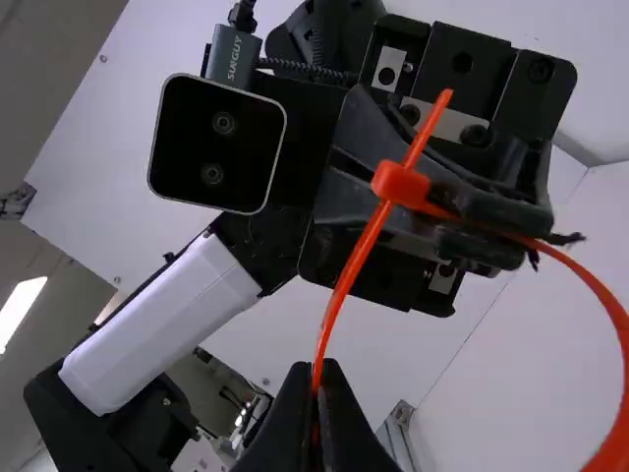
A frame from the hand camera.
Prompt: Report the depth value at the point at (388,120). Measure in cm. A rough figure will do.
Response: 10 cm

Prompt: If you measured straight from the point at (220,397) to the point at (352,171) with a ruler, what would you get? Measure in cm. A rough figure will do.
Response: 212 cm

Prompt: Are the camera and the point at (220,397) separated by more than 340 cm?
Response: No

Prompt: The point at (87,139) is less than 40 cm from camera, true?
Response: No

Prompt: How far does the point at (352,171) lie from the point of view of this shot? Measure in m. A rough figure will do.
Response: 0.12 m

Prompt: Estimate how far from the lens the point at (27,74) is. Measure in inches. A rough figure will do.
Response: 68 in

